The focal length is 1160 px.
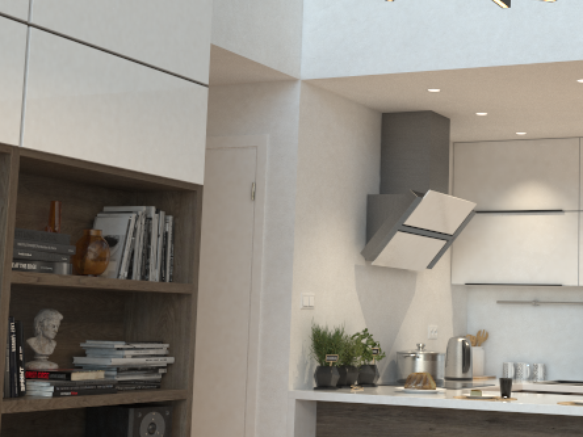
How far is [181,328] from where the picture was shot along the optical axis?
4.51 m

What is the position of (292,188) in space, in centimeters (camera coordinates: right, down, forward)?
(1, -15, 586)

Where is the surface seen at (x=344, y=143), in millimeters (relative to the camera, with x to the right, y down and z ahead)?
(290, -407, 6316)

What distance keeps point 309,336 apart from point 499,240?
202 cm

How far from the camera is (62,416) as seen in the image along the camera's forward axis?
4.34 m

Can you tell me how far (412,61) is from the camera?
5.59 metres

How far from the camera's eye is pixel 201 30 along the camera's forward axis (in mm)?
4527

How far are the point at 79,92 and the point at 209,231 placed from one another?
88.3 inches

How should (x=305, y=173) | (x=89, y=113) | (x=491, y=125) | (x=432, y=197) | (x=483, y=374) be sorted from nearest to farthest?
(x=89, y=113), (x=305, y=173), (x=432, y=197), (x=491, y=125), (x=483, y=374)

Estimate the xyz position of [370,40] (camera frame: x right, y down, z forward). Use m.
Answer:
(0.39, -0.88, 5.72)

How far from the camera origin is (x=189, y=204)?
4.54 metres

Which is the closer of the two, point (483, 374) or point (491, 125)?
point (491, 125)

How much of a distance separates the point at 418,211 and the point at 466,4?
4.41 feet

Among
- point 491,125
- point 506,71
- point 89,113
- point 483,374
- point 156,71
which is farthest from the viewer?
point 483,374

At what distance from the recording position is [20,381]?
3.83 meters

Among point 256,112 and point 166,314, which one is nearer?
point 166,314

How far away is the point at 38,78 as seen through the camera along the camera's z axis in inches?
147

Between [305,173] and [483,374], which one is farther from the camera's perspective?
[483,374]

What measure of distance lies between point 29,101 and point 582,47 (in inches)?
103

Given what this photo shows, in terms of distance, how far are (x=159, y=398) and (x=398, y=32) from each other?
228 cm

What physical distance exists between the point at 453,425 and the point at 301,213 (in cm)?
129

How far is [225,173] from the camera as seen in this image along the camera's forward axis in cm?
607

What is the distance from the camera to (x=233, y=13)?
536 centimetres
